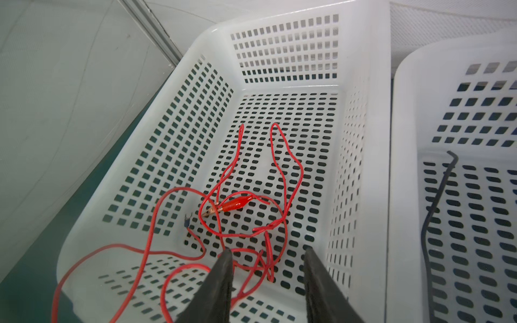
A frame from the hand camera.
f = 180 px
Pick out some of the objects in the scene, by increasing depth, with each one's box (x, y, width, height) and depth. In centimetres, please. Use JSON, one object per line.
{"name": "red alligator clip", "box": [202, 195, 52, 22], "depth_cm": 23.8}
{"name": "white plastic basket", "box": [57, 0, 333, 322], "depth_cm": 28.2}

